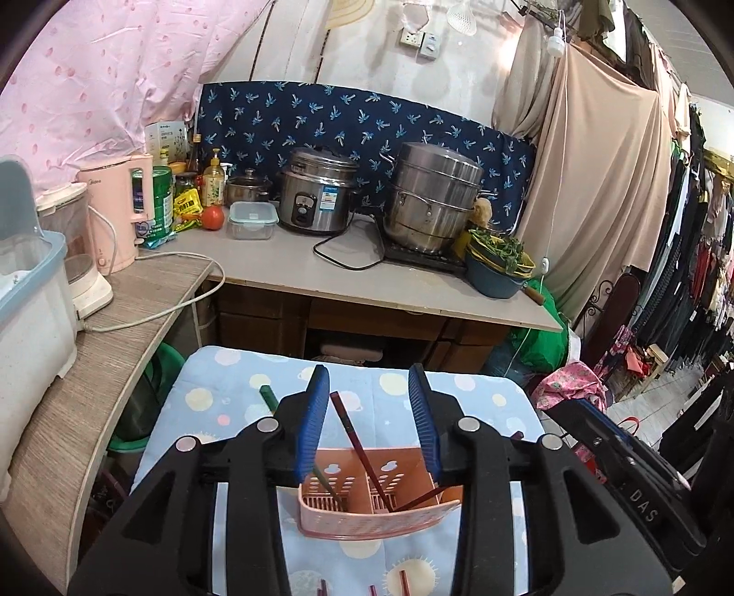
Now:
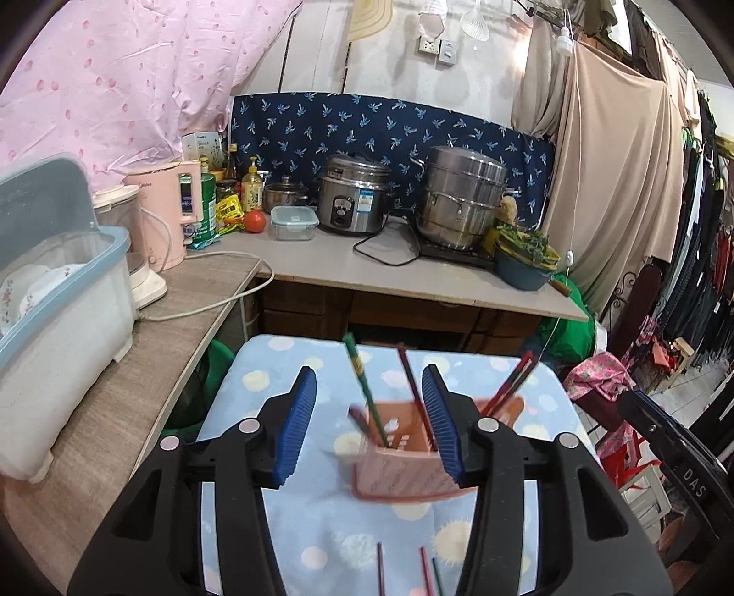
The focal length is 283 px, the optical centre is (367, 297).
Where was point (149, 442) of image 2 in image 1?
[91, 467]
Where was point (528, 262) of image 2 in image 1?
[500, 269]
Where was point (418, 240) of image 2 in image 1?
[383, 242]
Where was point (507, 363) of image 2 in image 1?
[471, 380]
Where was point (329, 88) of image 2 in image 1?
[301, 77]
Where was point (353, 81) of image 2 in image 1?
[327, 70]
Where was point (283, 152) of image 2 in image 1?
[249, 144]
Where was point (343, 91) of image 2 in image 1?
[316, 80]
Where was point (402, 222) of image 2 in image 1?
[369, 221]
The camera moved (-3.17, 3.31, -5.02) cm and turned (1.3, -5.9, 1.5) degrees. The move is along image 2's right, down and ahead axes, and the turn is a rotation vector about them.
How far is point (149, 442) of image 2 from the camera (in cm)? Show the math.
In image 1: (91, 467)
Lens distortion: too large to triangulate
Depth ≈ 22.7 cm
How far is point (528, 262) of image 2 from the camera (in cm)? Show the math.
In image 1: (500, 269)
Lens distortion: too large to triangulate
Depth ≈ 75.6 cm
